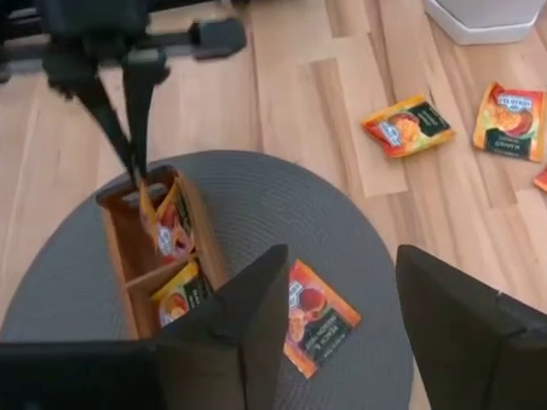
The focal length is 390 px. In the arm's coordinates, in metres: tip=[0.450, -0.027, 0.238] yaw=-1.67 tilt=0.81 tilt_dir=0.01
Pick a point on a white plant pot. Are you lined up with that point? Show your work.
White plant pot: pixel (484, 6)
Where the gripper would land if lowered vertically: (357, 340)
Offset right in the picture ≈ 0.143 m
Offset up in the picture ≈ 0.307 m
Picture right, in the arm's axes = (cos(yaw), sin(yaw)) = (cos(-1.67), sin(-1.67)) = (-0.099, -0.995)
Picture up, in the arm's axes = (-sin(yaw), cos(yaw)) = (0.995, -0.099)
Move = offset right * picture right + offset up * picture up = 0.143 * (-0.099, -0.995) + 0.307 * (0.995, -0.099) = (0.291, -0.173) m
New position = tip + move = (0.450, -0.027) + (0.291, -0.173) = (0.741, -0.200) m
Length of the move = sqrt(0.291^2 + (-0.173)^2) = 0.339 m
Lined up (within 0.02 m)? 0.339 >= 0.02, so no
